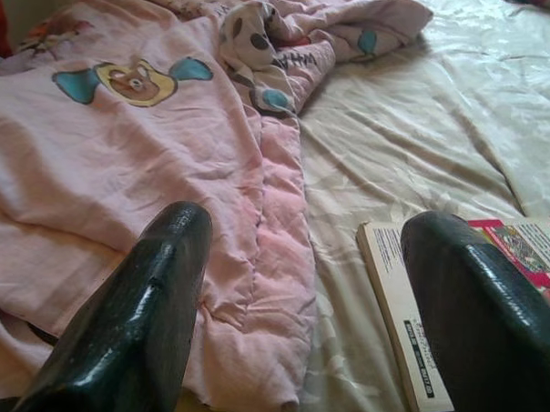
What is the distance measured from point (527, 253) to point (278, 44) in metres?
0.374

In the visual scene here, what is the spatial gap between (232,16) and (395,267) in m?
0.344

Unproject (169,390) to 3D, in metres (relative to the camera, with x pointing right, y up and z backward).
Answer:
(-0.021, -0.036, -0.072)

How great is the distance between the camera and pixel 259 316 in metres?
0.232

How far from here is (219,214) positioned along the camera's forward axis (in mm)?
270

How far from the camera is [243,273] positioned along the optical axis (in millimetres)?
250

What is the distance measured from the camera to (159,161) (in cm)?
28.1

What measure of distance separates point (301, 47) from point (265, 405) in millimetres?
428

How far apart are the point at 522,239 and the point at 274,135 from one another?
0.246 metres

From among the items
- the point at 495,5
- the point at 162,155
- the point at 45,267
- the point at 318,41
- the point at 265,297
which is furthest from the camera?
the point at 495,5

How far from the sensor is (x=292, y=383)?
0.687 feet

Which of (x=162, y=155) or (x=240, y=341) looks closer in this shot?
(x=240, y=341)

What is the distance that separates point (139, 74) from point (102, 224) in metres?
0.209

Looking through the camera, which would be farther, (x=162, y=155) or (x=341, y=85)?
(x=341, y=85)

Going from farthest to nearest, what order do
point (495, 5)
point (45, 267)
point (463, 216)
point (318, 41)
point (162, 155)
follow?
point (495, 5)
point (318, 41)
point (463, 216)
point (162, 155)
point (45, 267)

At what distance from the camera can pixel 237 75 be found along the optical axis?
413mm

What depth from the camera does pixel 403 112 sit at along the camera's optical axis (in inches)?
19.01

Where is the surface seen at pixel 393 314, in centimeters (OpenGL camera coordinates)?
(8.4, -7.7, -25.8)

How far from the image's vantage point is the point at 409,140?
43.1cm

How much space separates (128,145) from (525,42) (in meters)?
0.823

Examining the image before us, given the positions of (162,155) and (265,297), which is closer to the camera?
(265,297)

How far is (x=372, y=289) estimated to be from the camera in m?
0.280

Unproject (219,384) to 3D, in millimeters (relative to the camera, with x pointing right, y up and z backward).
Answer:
(-32, -102, -209)
